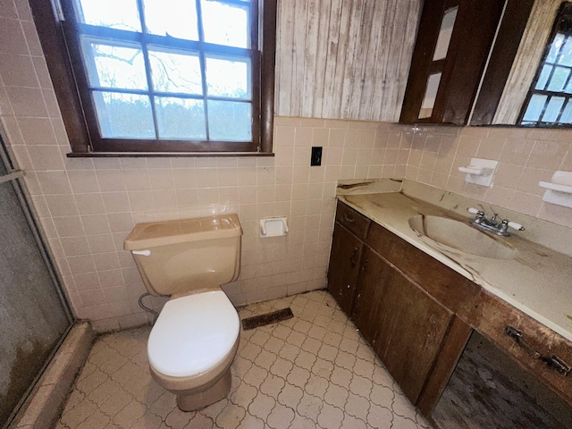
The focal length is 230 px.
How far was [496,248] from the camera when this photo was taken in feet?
3.65

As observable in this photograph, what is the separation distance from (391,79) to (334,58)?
1.33 feet

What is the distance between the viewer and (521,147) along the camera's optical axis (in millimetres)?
1100

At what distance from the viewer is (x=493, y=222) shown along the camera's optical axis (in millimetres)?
1180

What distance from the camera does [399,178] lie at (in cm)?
175

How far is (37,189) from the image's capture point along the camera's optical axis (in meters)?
1.12

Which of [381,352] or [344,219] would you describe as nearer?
[381,352]

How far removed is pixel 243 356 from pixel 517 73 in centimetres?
211

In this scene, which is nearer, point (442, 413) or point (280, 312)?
point (442, 413)

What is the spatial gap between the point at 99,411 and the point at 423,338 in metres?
1.59

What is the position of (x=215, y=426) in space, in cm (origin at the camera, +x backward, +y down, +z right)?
(-108, 101, -33)

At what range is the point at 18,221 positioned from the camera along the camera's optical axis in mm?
1083

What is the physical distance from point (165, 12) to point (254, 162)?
0.79m

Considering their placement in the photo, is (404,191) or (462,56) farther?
(404,191)

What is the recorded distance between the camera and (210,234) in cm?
121

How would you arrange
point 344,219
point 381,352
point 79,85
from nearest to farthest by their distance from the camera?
point 79,85, point 381,352, point 344,219

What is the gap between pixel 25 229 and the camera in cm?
112

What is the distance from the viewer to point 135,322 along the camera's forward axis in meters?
1.53

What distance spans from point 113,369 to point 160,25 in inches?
72.3

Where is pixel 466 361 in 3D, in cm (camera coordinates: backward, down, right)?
(-142, 92, 113)

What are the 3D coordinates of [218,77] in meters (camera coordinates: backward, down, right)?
(-1.21, -0.73, -0.36)

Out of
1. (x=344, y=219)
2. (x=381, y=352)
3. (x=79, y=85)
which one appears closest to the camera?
(x=79, y=85)

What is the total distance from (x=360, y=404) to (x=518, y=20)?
6.66 ft
